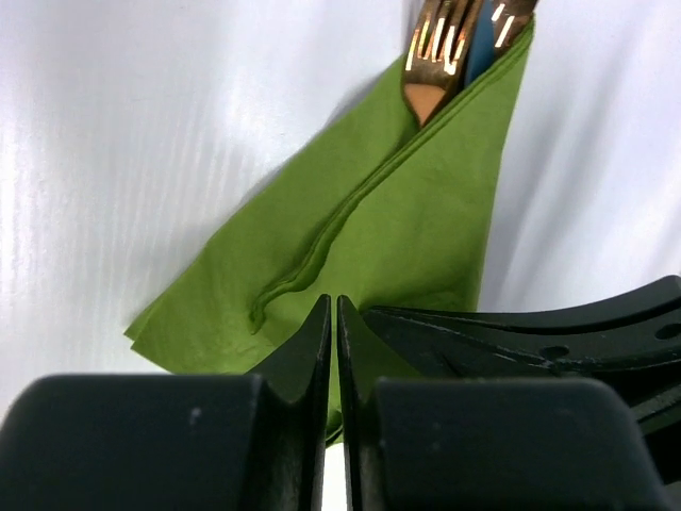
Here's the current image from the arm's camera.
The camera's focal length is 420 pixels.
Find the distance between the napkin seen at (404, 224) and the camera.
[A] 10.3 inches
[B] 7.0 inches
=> [B]
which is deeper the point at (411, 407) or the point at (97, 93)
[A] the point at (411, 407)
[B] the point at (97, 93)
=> [B]
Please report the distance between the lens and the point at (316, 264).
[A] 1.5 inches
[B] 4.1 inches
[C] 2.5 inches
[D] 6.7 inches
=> [D]
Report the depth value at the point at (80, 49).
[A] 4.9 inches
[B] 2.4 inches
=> [A]
